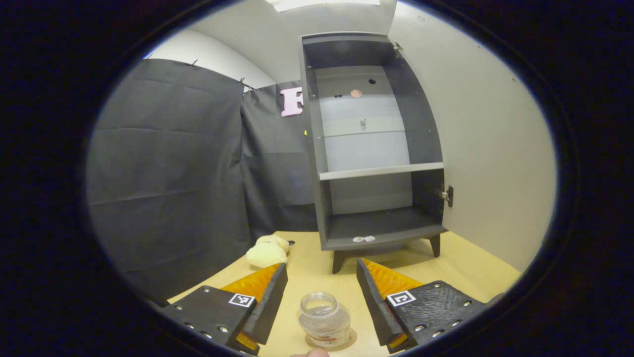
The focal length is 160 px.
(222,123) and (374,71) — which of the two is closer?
(374,71)

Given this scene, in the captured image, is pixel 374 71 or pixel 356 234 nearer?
pixel 356 234

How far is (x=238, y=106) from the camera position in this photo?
1.19 metres

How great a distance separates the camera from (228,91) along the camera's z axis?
3.450ft

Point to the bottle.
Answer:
[324, 321]

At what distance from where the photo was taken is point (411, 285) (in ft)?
0.25

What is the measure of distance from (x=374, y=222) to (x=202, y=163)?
0.99 metres

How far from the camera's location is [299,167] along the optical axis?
1.08 meters

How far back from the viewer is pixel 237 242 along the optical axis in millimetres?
884

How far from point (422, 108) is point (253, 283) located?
0.62 metres

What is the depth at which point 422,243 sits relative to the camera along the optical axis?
0.47 metres

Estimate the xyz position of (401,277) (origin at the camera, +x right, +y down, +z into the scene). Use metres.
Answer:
(0.069, 0.089, 0.092)

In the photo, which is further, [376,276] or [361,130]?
[361,130]

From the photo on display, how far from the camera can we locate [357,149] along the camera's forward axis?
0.66 metres

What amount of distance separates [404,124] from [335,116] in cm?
32.2

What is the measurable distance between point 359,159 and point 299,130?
630 mm

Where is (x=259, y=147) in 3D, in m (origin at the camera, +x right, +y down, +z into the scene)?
(-0.427, -0.290, 1.114)

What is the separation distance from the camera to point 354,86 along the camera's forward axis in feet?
2.10
